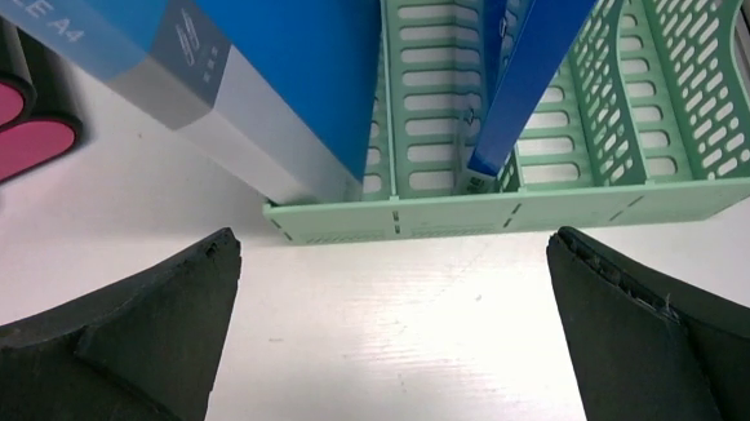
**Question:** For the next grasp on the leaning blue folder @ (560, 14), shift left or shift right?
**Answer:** Right.

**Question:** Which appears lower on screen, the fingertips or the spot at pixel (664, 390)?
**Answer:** The spot at pixel (664, 390).

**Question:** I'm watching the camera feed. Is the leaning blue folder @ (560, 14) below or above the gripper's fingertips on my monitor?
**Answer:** Above.

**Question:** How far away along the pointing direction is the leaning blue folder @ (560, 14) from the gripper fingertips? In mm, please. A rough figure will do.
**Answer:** 65 mm.

